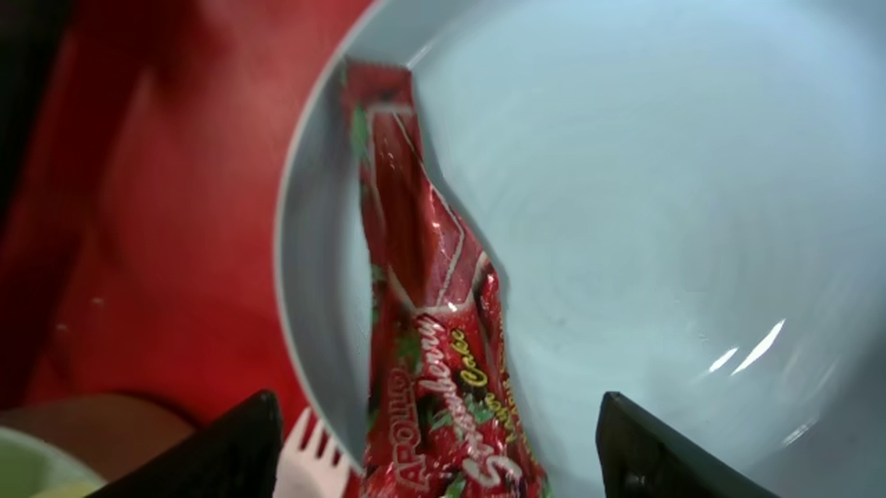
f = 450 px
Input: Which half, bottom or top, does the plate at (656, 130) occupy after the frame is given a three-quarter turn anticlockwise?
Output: Bottom
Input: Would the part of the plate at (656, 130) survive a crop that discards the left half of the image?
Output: Yes
